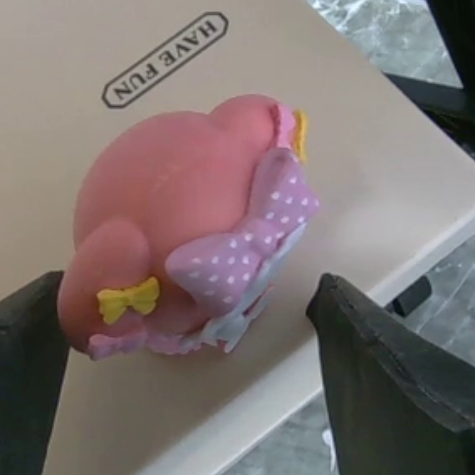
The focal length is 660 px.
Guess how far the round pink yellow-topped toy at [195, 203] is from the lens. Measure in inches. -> about 4.2 in
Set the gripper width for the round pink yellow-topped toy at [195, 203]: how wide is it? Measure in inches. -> about 1.6 in
